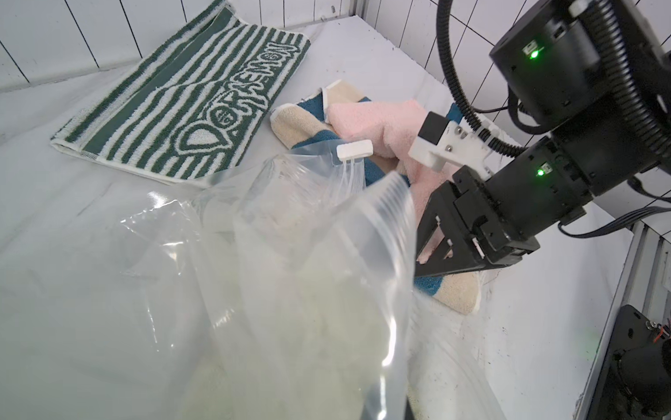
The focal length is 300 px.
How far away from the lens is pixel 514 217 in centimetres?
19.3

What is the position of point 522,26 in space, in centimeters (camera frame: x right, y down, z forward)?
(9.4, -8.6, 14.1)

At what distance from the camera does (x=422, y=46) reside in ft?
2.057

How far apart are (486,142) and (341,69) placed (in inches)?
15.31

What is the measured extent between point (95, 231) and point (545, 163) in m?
0.388

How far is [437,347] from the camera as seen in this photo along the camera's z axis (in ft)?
0.977

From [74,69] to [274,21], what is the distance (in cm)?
31.2

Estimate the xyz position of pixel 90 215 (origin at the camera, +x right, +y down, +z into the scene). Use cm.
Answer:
(-23.3, 0.7, 32.5)

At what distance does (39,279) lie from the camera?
0.286 metres

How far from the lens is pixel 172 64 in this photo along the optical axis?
17.71 inches

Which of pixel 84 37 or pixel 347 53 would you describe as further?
pixel 347 53

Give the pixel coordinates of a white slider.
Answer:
(354, 149)

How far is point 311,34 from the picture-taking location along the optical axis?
596 millimetres

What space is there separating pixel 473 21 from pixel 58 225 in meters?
0.650

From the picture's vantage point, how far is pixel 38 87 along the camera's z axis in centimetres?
40.9

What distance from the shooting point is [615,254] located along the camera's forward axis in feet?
1.344

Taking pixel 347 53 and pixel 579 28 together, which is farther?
pixel 347 53

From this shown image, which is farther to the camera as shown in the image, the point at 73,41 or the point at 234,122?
the point at 73,41
